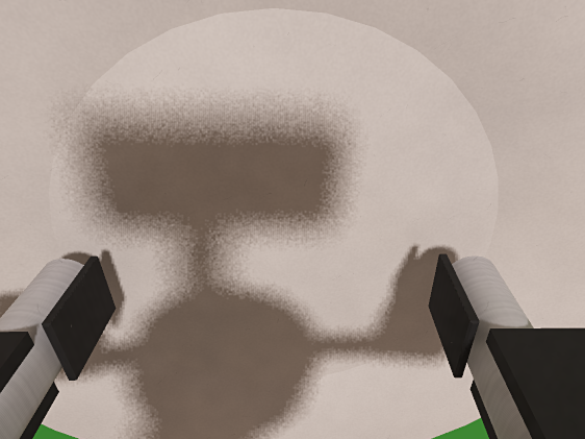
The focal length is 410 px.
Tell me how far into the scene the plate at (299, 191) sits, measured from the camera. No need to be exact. About 113 mm
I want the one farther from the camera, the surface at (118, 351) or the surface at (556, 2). The surface at (118, 351)
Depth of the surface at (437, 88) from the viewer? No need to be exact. About 99 mm
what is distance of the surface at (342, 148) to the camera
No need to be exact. About 107 mm
